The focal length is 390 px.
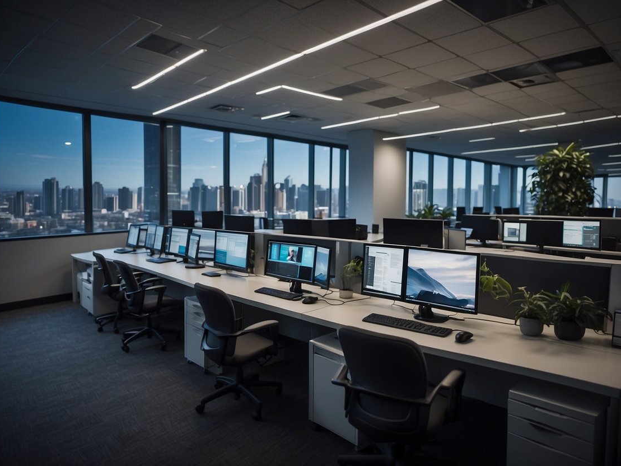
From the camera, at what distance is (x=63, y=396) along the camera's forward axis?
9.72 ft

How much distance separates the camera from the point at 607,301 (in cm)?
209

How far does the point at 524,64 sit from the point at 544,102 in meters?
2.08

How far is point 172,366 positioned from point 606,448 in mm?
3115

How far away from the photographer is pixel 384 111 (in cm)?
651

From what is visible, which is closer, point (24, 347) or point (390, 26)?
point (390, 26)

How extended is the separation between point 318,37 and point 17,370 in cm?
391

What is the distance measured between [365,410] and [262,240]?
237cm

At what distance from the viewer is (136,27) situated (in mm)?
3344

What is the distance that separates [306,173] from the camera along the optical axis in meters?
9.63

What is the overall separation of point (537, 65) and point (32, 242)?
6.83 m

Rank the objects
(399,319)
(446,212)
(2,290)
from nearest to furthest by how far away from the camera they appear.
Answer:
1. (399,319)
2. (2,290)
3. (446,212)

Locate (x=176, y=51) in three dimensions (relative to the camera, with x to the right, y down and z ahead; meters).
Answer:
(-1.31, -1.78, 3.88)

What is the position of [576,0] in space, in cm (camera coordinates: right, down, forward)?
(195, -171, 287)

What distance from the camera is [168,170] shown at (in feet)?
23.4

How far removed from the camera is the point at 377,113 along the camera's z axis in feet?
21.8

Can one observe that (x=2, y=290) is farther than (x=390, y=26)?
Yes

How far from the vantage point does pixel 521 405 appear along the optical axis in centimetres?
172

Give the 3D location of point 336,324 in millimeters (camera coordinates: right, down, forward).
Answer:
(160, 554, 2385)

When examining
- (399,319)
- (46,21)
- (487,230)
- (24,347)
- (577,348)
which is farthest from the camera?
(487,230)

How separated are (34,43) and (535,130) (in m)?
8.68

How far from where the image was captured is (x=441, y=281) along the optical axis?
2.38 meters

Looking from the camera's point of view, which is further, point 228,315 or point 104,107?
point 104,107
